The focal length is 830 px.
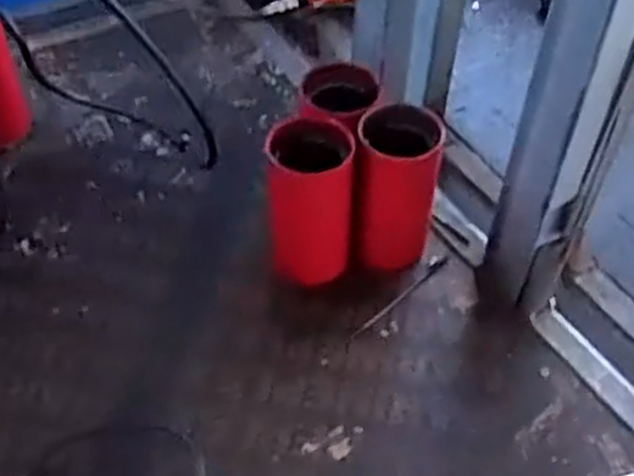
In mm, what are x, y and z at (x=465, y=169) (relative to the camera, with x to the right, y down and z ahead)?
(174, -80, 958)

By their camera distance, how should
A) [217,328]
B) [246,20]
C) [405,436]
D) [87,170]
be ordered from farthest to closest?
[246,20] > [87,170] > [217,328] > [405,436]

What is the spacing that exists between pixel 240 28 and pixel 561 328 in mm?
604

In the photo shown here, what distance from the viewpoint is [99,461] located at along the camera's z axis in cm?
69.4

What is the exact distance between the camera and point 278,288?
2.699 ft

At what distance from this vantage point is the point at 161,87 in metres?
1.037

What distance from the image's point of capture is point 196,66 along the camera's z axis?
3.487 ft

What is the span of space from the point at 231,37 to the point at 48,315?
486 millimetres

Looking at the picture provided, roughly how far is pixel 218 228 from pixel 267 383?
19.6 cm

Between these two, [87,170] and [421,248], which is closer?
[421,248]

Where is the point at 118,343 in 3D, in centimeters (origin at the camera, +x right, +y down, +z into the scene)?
(-18.1, 9.8, 77.8)

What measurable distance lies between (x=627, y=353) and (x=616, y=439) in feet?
0.387

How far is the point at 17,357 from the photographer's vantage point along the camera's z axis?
2.539 feet

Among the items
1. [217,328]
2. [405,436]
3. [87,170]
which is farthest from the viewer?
[87,170]

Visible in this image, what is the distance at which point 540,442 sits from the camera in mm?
699

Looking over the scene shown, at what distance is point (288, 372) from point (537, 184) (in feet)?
0.907

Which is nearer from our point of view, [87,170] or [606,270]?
[606,270]

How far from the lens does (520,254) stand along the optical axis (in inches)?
29.33

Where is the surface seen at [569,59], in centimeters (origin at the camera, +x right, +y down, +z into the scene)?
(18.7, -13.1, 60.1)

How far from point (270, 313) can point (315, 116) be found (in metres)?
0.193

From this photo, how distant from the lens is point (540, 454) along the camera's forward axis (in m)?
0.692

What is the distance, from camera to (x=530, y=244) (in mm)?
729
